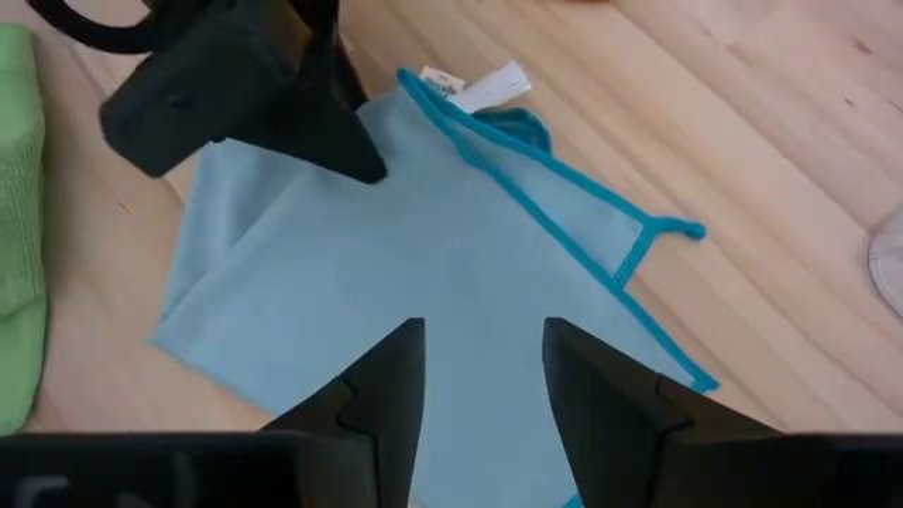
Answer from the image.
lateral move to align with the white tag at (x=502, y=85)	Right 20 millimeters
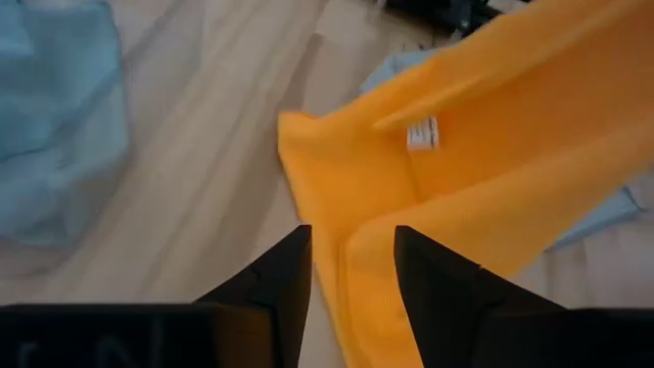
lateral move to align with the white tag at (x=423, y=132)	Right 58 millimeters
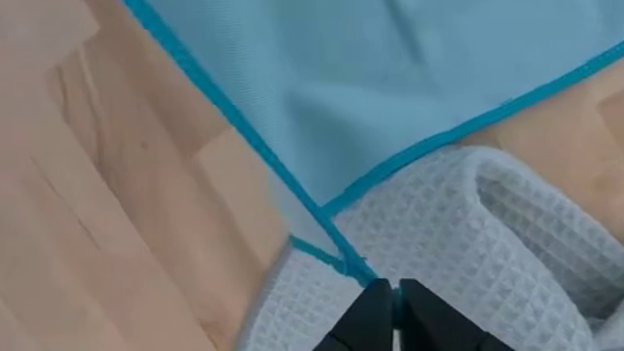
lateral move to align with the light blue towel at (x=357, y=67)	Left 11 millimeters
